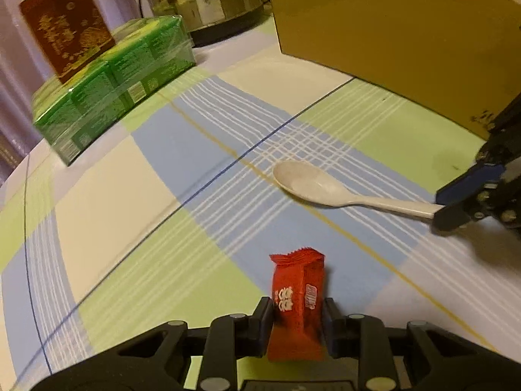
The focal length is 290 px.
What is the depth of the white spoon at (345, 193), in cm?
23.5
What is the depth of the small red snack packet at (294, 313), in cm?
15.8
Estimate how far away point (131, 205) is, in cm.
24.7
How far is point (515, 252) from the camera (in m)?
0.177
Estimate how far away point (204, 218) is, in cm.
22.8
